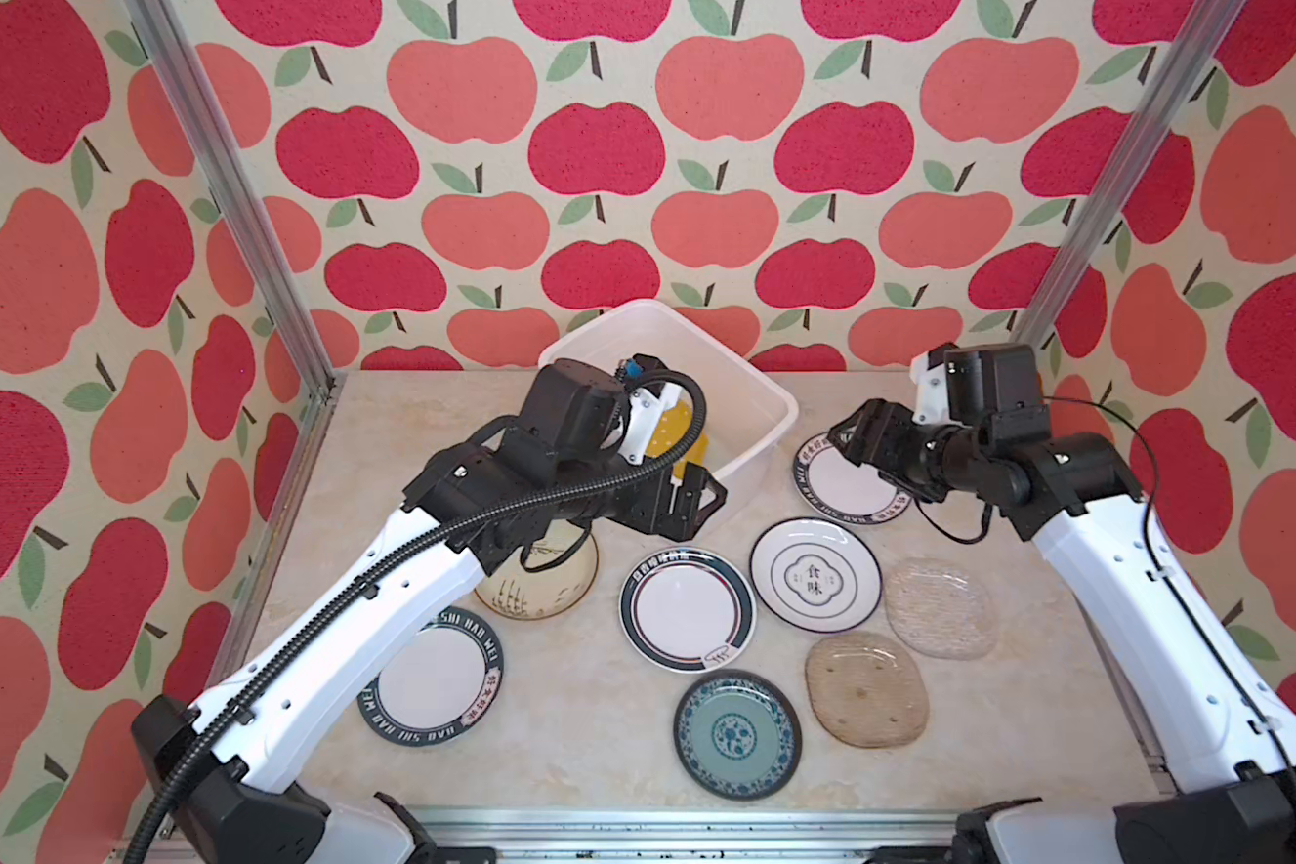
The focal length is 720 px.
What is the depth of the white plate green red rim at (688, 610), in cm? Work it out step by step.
Endpoints: (641, 657), (735, 562)
Physical size ≈ 18.4 cm
Size in pixels = √((735 − 641)² + (657 − 562)²) = 134 px
Distance = focal length × physical size ÷ size in pixels = 720 × 18.4 ÷ 134 = 98.9 cm
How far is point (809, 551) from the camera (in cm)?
101.7
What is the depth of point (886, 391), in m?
1.215
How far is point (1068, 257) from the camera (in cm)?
105.5
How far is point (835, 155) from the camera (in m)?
0.985
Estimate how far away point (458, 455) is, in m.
0.502
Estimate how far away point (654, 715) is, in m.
0.875
